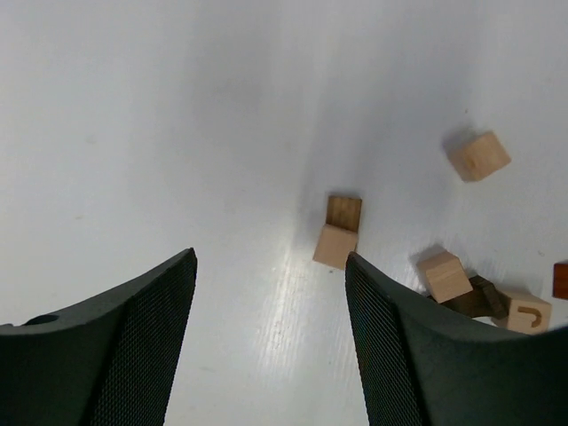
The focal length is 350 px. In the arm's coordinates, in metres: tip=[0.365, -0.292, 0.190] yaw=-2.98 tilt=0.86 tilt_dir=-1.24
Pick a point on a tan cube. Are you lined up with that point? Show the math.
Tan cube: pixel (338, 241)
Where the gripper would land if lowered vertically: (313, 227)
Offset right in the picture ≈ 0.025 m
Offset up in the picture ≈ -0.008 m
Picture right, in the arm's axes = (cos(yaw), sin(yaw)) = (cos(-2.98), sin(-2.98)) = (-0.987, -0.161)
Picture up, in the arm's axes = (-sin(yaw), cos(yaw)) = (0.161, -0.987)
Move = offset right * picture right + offset up * picture up = 0.025 * (-0.987, -0.161) + (-0.008) * (0.161, -0.987) = (-0.026, 0.004) m
Target = tip + move = (0.365, -0.292) + (-0.026, 0.004) = (0.339, -0.288) m
Length of the move = sqrt((-0.026)^2 + 0.004^2) = 0.026 m
Lined up (within 0.02 m)? 0.026 >= 0.02, so no
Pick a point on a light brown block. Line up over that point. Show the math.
Light brown block: pixel (442, 270)
Where the gripper would land if lowered vertically: (313, 227)
Offset right in the picture ≈ 0.109 m
Offset up in the picture ≈ -0.030 m
Picture right, in the arm's axes = (cos(yaw), sin(yaw)) = (cos(-2.98), sin(-2.98)) = (-0.987, -0.161)
Picture up, in the arm's axes = (-sin(yaw), cos(yaw)) = (0.161, -0.987)
Move = offset right * picture right + offset up * picture up = 0.109 * (-0.987, -0.161) + (-0.030) * (0.161, -0.987) = (-0.112, 0.012) m
Target = tip + move = (0.365, -0.292) + (-0.112, 0.012) = (0.253, -0.280) m
Length of the move = sqrt((-0.112)^2 + 0.012^2) = 0.113 m
Already lined up (within 0.02 m)? 0.113 >= 0.02, so no
